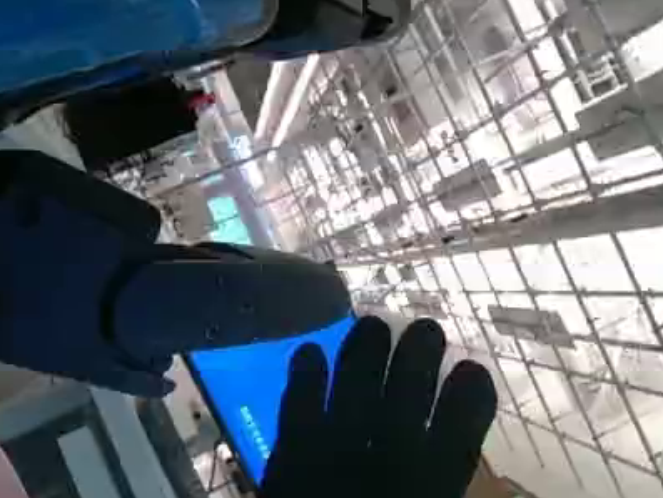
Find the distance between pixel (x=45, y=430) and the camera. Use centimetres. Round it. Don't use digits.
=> One hundred six centimetres
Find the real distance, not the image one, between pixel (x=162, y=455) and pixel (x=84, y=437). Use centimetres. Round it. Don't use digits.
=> Fifteen centimetres
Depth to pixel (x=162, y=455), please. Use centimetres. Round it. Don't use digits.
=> One hundred fifteen centimetres
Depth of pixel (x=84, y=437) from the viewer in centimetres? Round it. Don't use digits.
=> One hundred seven centimetres
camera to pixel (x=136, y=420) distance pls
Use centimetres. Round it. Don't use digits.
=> One hundred eight centimetres
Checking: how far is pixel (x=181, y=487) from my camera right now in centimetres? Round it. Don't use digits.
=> One hundred nineteen centimetres
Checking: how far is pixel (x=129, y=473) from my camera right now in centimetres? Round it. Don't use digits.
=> One hundred seven centimetres
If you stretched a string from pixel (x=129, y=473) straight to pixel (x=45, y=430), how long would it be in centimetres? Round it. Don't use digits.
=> Fifteen centimetres
